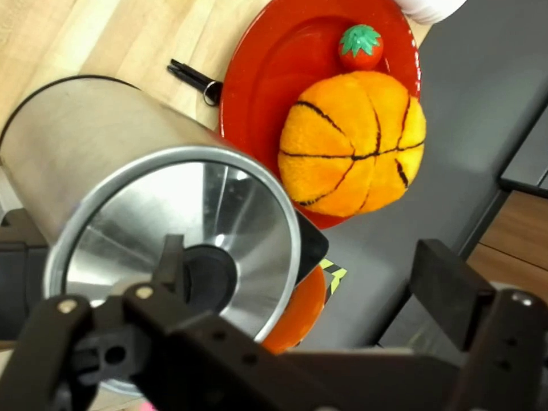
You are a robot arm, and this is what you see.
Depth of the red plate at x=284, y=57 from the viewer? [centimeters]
I'd say 41.6 cm.

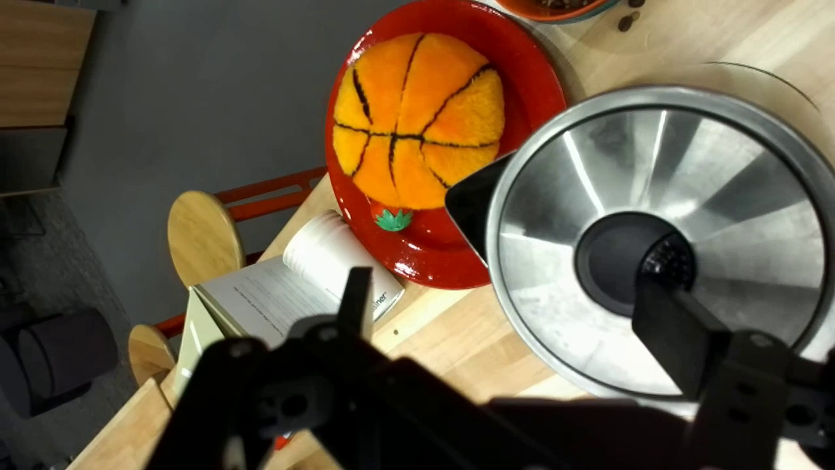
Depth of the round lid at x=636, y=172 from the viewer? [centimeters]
I'd say 16.7 cm.

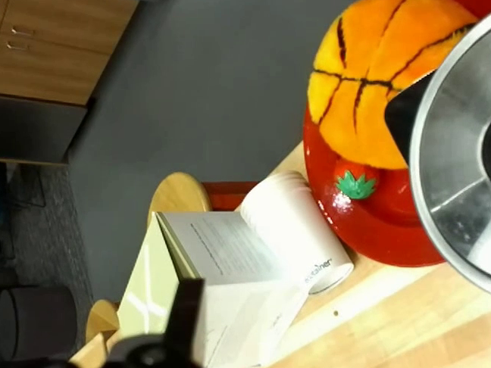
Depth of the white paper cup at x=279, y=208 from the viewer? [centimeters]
I'd say 56.0 cm.

